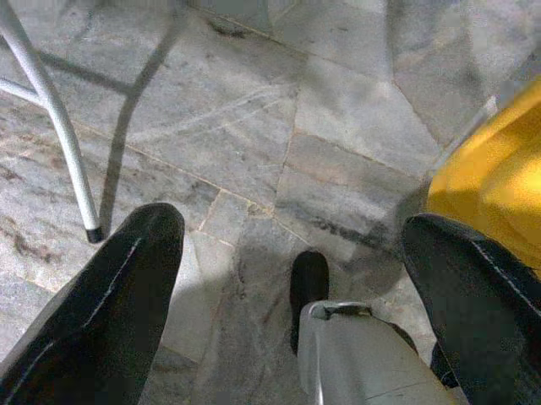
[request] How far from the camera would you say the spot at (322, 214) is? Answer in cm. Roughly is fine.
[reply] 66 cm
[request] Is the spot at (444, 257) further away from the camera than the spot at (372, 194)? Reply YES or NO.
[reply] NO
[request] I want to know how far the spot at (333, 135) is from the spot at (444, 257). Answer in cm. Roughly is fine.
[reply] 61 cm
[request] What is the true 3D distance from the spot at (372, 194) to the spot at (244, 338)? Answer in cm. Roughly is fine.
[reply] 37 cm
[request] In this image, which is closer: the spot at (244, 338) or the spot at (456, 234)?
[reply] The spot at (456, 234)
